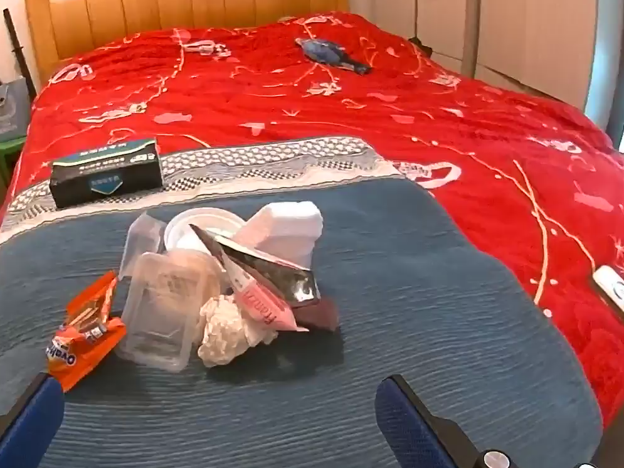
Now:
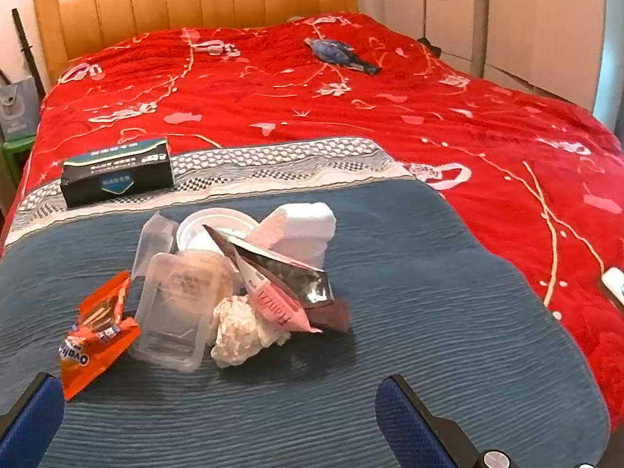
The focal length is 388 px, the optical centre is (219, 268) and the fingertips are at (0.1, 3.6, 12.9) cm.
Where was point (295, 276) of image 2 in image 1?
[281, 275]
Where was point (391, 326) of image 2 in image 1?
[379, 324]
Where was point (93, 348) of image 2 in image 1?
[80, 348]
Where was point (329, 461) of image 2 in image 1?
[318, 460]
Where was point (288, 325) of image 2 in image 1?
[275, 324]
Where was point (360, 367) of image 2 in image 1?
[348, 365]
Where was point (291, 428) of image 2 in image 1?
[280, 426]
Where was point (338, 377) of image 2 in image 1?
[326, 375]
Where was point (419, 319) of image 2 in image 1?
[408, 316]
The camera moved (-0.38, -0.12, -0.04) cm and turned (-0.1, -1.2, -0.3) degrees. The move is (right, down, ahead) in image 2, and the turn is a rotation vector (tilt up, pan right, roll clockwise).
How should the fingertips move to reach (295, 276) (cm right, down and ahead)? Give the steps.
In image 1: (281, 275)
Lens distortion: small
With the camera's turn undone = (281, 275) rotated by (0.1, 1.2, 0.3) degrees = (289, 275)
Disparity in x = 289 - 295 = -6 px, too small to triangulate
Estimated depth ≈ 27.6 cm
Right of the camera = (x - centre x) · depth / focal length = (295 - 219) · 27.6 / 388 = 5.4 cm
Down from the camera = (y - centre y) · depth / focal length = (276 - 268) · 27.6 / 388 = 0.6 cm
From the fingertips = (right, down, depth) - fingertips = (5.4, 0.6, 27.6) - (0.1, 3.6, 12.9) = (5.3, -3.0, 14.7) cm
Would the fingertips close on that exact spot? no
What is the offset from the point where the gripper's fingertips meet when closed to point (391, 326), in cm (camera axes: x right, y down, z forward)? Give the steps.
In image 1: (379, 324)
Lens distortion: too large to triangulate
Estimated depth ≈ 30.5 cm
Right of the camera ≈ 14.6 cm
Down from the camera ≈ 5.0 cm
From the fingertips = (right, down, depth) - fingertips = (14.6, 5.0, 30.5) - (0.1, 3.6, 12.9) = (14.5, 1.4, 17.6) cm
Would the fingertips close on that exact spot? no
